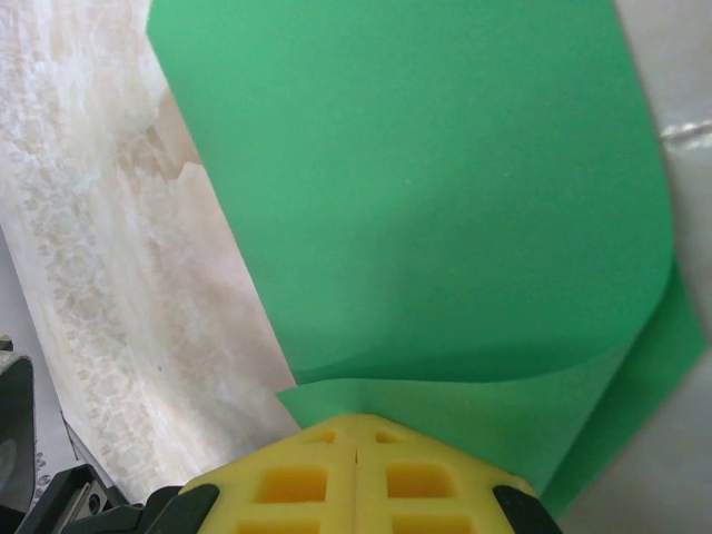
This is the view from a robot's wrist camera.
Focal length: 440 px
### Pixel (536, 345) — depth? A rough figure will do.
3 inches

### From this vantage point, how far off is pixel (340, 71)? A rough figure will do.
3 inches

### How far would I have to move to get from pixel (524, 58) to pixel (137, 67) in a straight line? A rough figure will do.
5 inches

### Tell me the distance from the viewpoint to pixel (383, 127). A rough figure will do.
3 inches

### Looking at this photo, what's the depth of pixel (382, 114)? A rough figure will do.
3 inches

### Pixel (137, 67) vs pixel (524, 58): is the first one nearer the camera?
No

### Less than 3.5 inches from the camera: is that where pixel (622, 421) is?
Yes

